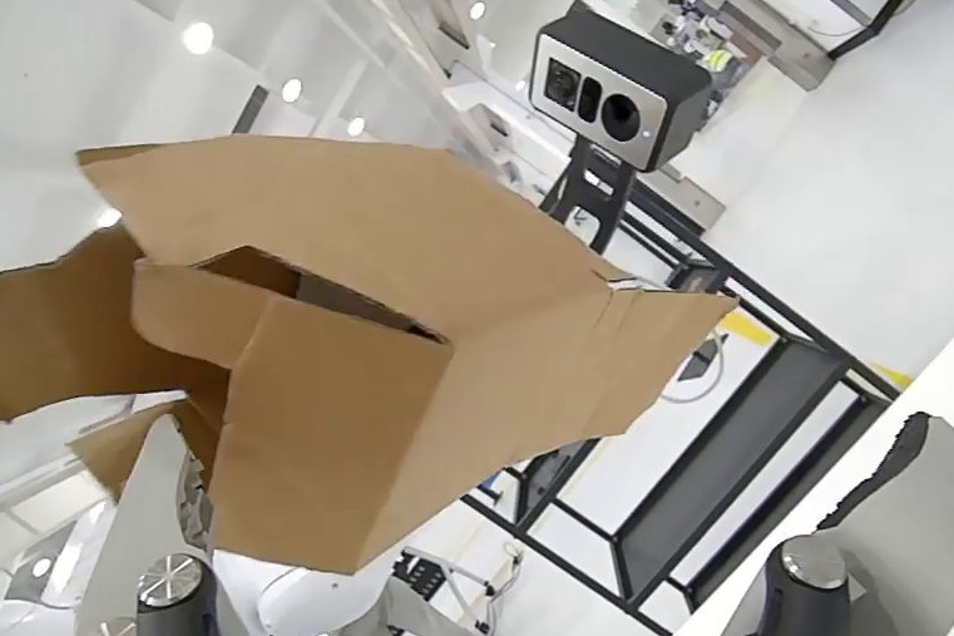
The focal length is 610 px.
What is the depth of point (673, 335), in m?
0.229
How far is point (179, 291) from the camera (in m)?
0.113
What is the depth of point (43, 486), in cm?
453.1
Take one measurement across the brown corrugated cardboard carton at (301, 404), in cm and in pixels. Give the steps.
Actual span ≈ 12.1 cm
Opposite edges: (228, 548), (432, 151)
Span in pixels = √((432 - 228)² + (548 - 151)²) = 446 px
